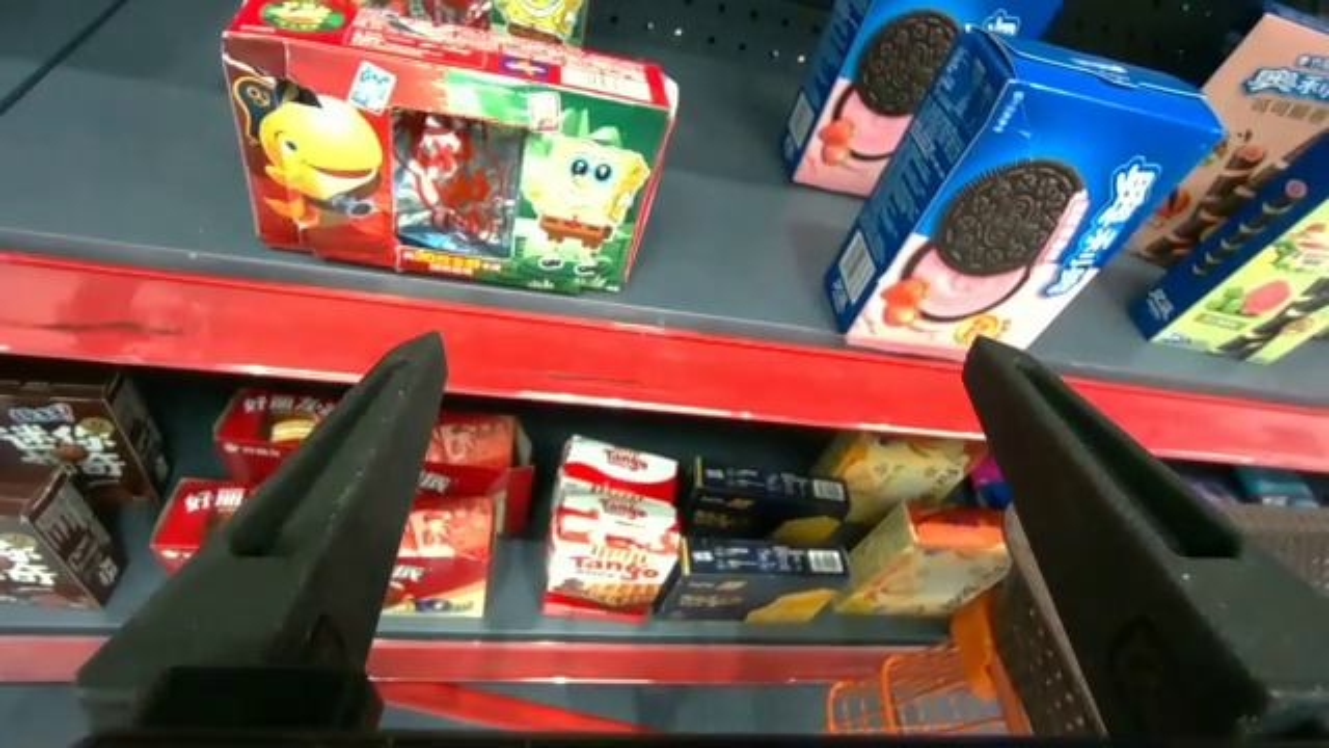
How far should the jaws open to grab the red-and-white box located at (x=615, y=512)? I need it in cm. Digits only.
10.7
